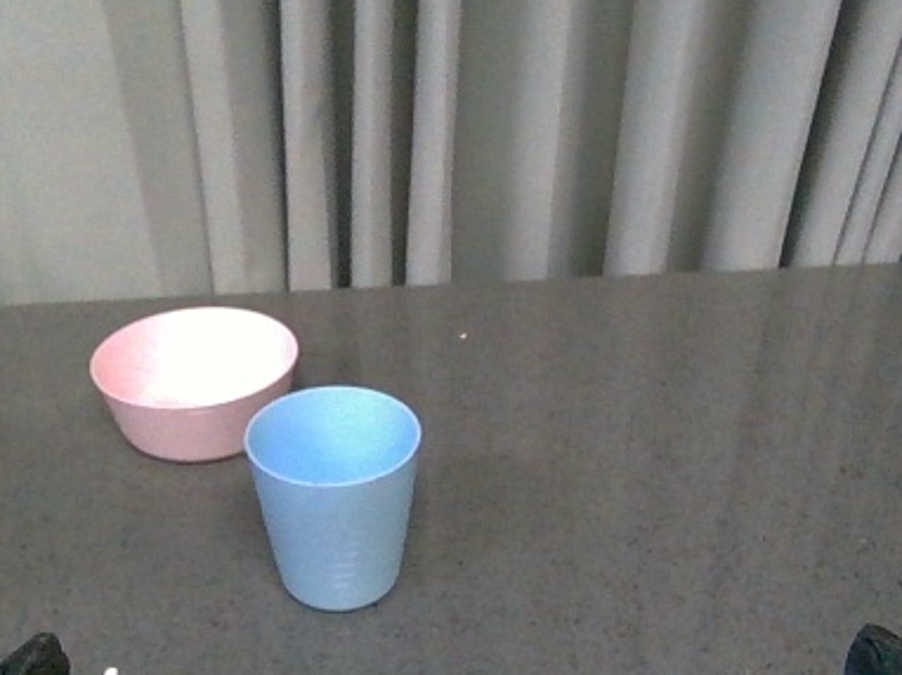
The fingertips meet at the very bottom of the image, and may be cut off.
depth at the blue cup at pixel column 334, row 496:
38.3 centimeters
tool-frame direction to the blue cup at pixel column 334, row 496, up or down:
Down
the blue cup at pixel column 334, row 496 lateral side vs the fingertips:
Left
